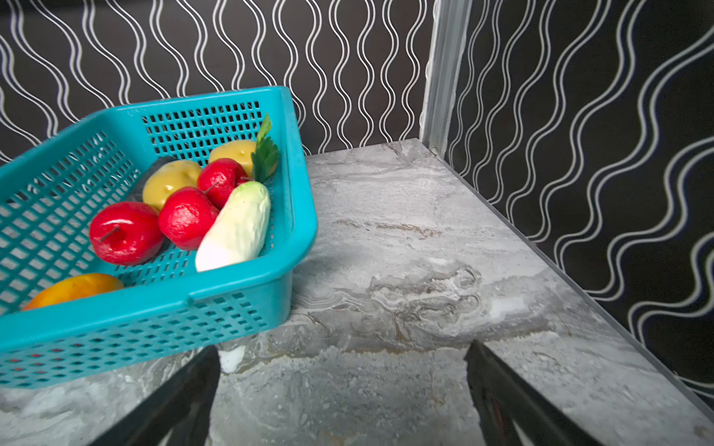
**Sideways, where's the white-green radish at (234, 240) compared to the fingertips in mm? Return JSON. Positive means right.**
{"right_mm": -95}

